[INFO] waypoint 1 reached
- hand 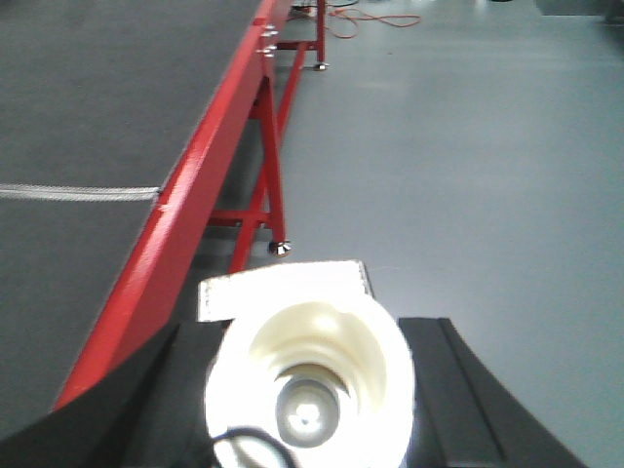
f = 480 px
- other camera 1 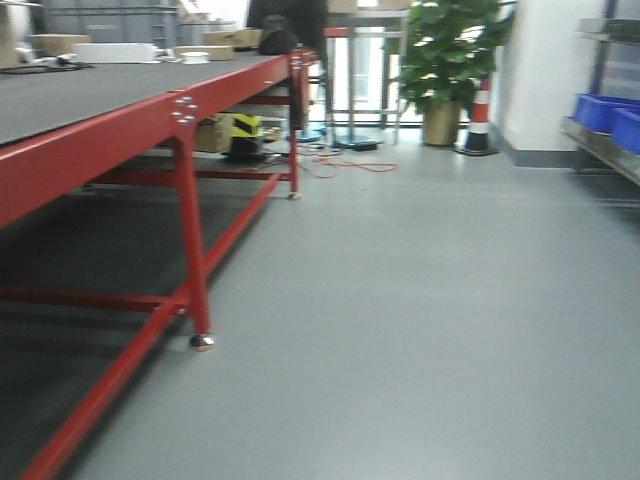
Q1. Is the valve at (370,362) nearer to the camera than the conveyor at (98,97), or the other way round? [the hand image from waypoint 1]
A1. The valve.

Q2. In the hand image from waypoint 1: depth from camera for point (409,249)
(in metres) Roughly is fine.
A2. 1.6 m.

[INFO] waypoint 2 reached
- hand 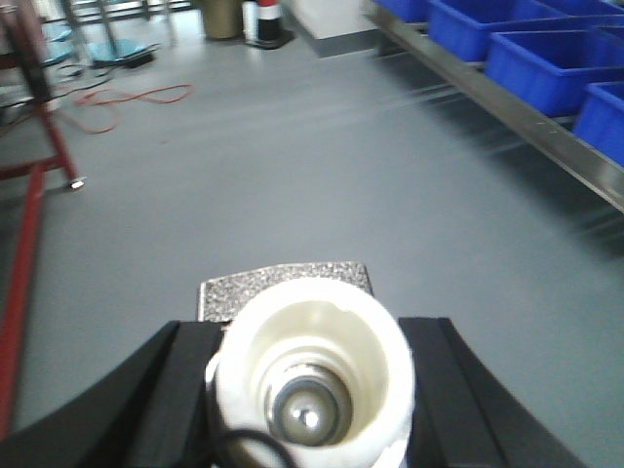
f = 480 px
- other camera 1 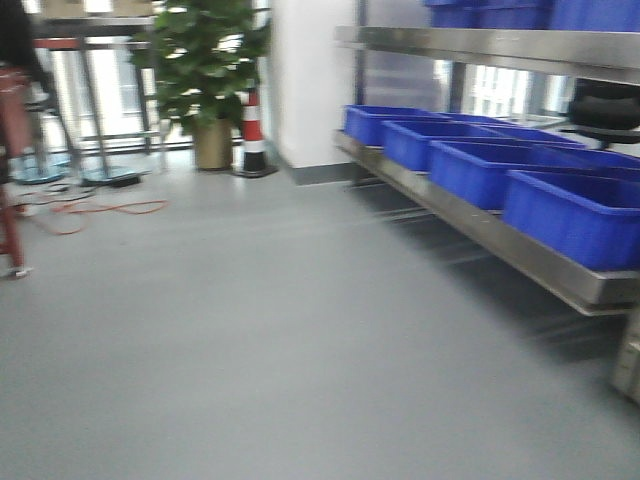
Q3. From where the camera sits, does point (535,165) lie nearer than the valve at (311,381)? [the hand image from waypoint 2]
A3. No.

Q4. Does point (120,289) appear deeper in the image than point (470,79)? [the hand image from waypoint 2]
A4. No.

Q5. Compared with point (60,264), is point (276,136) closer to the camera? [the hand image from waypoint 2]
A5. No.

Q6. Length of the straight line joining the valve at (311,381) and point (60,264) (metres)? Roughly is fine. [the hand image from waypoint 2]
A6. 1.8 m.

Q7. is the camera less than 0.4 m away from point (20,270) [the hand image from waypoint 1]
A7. No.

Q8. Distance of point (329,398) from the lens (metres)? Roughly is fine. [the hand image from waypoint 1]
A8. 0.1 m.

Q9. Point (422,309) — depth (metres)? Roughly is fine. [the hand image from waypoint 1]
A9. 1.5 m.

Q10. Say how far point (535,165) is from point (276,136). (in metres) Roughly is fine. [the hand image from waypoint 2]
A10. 1.2 m.

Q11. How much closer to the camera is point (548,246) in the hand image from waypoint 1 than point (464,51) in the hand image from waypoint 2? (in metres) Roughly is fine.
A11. 0.6 m.

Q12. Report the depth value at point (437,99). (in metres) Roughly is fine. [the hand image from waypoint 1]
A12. 2.3 m.

